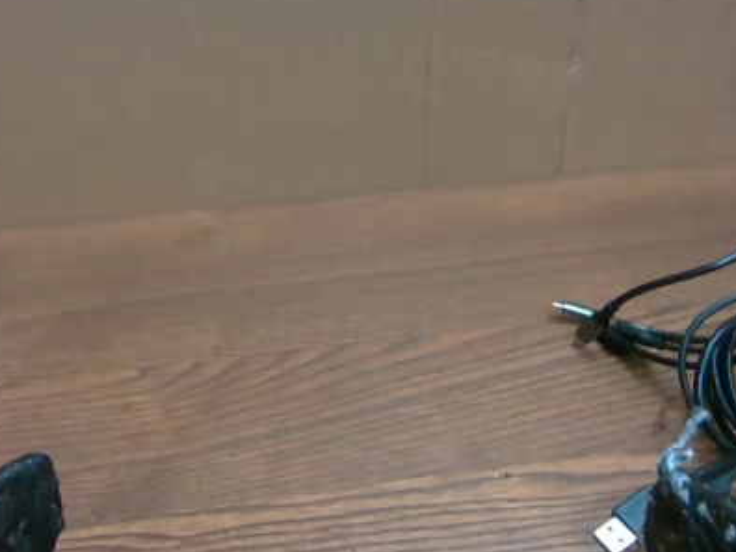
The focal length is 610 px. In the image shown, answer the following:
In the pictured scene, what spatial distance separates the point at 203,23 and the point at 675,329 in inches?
17.86

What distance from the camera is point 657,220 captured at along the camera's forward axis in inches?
21.46

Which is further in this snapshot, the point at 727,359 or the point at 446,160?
the point at 446,160

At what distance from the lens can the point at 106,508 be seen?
0.967ft

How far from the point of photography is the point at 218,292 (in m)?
0.47

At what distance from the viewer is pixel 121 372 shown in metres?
0.39

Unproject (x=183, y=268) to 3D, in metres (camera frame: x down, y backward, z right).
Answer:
(-0.006, -0.503, -0.155)

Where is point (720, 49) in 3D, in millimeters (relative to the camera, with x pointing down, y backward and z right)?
(-229, -610, 355)

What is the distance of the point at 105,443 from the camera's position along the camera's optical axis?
334 mm

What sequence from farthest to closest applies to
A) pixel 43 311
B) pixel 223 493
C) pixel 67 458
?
pixel 43 311
pixel 67 458
pixel 223 493

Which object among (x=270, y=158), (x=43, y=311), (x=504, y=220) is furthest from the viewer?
(x=270, y=158)

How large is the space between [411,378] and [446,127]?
321 mm

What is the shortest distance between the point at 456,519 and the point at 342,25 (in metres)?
0.44

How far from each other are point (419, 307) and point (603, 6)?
1.192 feet

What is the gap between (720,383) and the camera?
0.30 m

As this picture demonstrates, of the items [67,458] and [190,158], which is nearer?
[67,458]

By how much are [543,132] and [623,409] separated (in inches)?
14.30

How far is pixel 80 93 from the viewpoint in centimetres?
54.0

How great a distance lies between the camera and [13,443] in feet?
1.10

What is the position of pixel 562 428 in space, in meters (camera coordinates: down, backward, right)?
(0.083, -0.330, 0.106)

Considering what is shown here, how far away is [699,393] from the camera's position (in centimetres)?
30.8

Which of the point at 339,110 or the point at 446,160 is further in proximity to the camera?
the point at 446,160

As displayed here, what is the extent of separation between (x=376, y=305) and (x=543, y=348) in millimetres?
122
